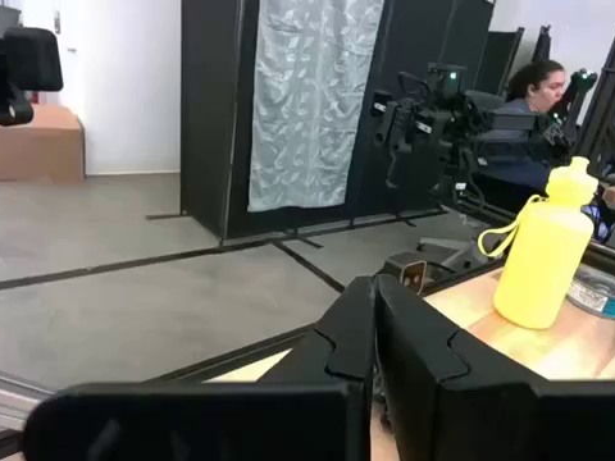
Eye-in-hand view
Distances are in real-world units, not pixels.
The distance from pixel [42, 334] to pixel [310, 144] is 1.683 m.
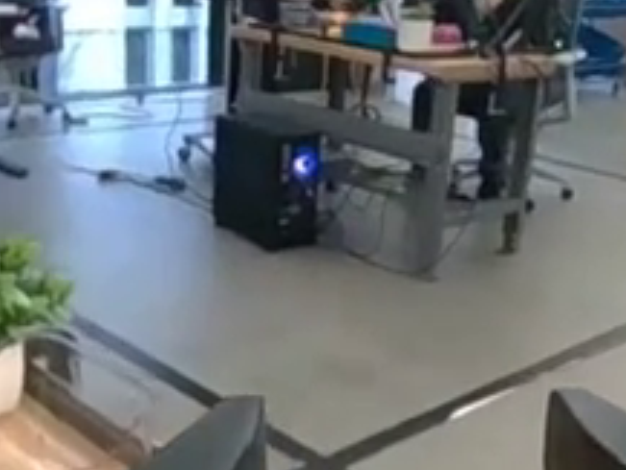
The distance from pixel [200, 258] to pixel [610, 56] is 2.967 m.
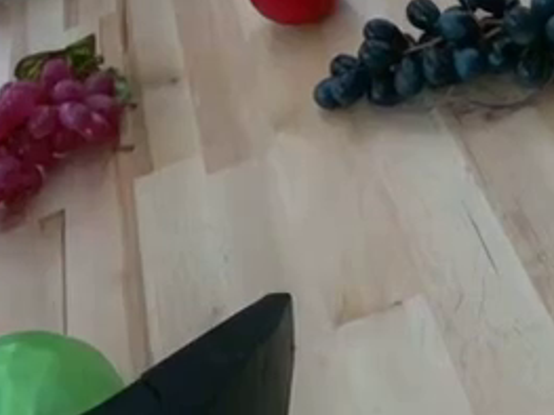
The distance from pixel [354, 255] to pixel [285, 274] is 0.036 m.
